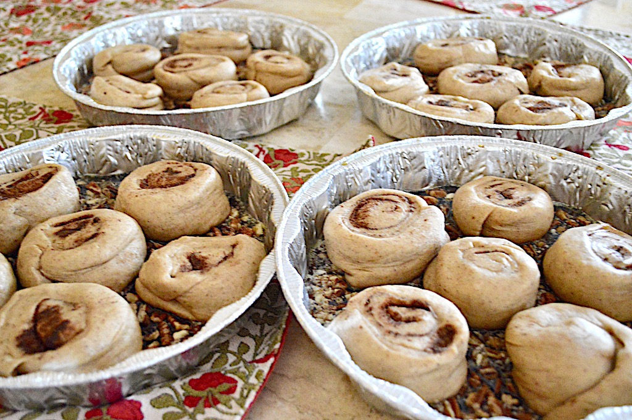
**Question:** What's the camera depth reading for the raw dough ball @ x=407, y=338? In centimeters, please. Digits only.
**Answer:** 38.6

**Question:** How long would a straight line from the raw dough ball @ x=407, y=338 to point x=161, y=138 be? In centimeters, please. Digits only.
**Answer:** 23.1

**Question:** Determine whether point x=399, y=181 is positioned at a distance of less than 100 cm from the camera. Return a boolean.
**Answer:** true

